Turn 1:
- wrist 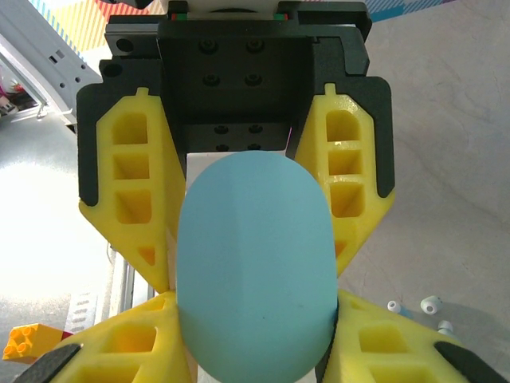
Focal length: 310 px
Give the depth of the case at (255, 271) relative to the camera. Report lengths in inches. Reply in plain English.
Looking through the camera, the case at (255, 271) is about 3.0 inches away.
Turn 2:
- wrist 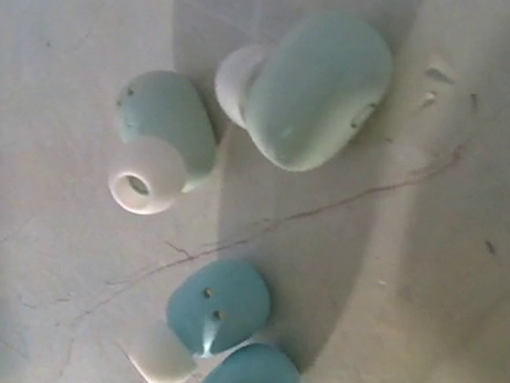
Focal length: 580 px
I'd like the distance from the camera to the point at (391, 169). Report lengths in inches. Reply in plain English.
In camera coordinates, the point at (391, 169) has a depth of 3.2 inches.
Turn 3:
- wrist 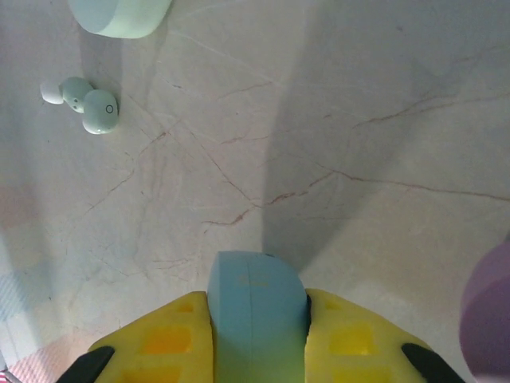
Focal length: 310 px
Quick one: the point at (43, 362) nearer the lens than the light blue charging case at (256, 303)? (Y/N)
N
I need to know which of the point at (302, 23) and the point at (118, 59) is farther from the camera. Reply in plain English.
Between the point at (302, 23) and the point at (118, 59), the one lying at greater depth is the point at (118, 59).
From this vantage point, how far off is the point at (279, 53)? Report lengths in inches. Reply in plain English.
The image puts the point at (279, 53) at a depth of 4.0 inches.
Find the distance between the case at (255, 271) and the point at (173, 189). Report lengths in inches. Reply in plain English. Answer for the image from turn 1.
Taking depth into account, the case at (255, 271) and the point at (173, 189) are 1.8 inches apart.
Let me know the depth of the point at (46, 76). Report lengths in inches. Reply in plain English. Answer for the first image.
Along the camera's viewing axis, the point at (46, 76) is 13.5 inches out.
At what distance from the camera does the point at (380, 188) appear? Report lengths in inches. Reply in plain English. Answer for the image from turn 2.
By my estimate, the point at (380, 188) is 3.3 inches from the camera.
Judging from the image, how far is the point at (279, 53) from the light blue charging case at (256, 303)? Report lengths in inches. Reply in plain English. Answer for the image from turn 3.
The Euclidean distance from the point at (279, 53) to the light blue charging case at (256, 303) measures 3.0 inches.
